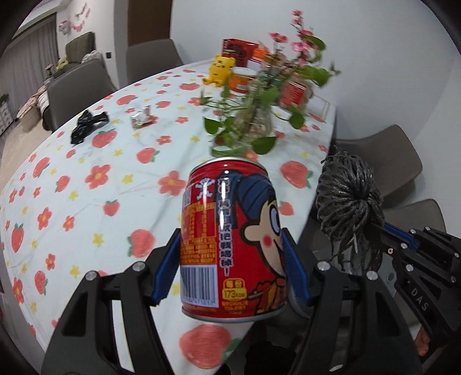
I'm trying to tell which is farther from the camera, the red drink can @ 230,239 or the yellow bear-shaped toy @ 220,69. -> the yellow bear-shaped toy
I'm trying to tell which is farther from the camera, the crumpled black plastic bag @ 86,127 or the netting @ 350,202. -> the crumpled black plastic bag
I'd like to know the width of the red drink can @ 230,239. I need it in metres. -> 0.059 metres
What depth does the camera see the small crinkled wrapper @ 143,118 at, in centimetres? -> 39.3 centimetres
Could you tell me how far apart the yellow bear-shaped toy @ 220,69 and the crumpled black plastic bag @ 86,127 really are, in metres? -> 0.508 metres
